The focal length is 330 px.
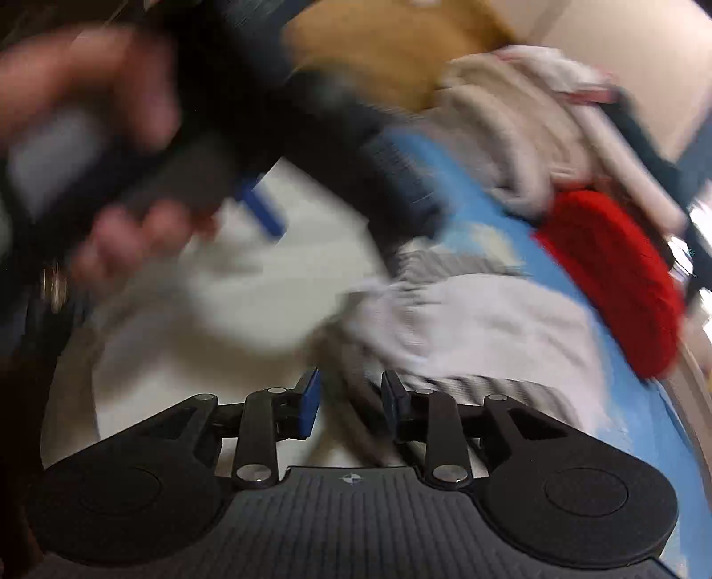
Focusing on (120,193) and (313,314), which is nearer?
(120,193)

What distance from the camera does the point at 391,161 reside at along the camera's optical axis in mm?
109

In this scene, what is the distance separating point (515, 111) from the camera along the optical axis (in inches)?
32.73

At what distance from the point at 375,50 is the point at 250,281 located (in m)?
0.978

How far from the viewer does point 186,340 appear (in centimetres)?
23.0

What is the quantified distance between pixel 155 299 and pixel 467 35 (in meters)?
1.354

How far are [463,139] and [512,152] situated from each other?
0.174m

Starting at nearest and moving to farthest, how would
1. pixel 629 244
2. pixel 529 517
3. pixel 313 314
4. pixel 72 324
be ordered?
1. pixel 529 517
2. pixel 72 324
3. pixel 313 314
4. pixel 629 244

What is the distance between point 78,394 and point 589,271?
98.7 centimetres

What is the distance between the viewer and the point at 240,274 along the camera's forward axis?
0.302 meters

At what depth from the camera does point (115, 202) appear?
0.308ft

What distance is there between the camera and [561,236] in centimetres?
76.4

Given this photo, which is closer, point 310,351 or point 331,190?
point 331,190

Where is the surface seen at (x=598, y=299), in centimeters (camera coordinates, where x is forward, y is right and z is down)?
(70.8, 64.7, 0.3)

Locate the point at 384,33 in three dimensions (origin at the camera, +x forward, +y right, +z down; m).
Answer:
(0.816, 0.098, -0.848)

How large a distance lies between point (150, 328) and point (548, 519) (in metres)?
0.259

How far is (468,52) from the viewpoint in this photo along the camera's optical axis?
3.250 ft

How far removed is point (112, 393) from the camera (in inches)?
6.78

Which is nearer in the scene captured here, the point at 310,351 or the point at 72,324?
the point at 72,324

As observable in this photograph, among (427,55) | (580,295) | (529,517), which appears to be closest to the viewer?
(529,517)

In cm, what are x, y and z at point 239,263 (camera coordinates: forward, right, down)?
(31.0, -11.1, -3.4)

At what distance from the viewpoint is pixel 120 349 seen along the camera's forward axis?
0.195 m

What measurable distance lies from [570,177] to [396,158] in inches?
37.67
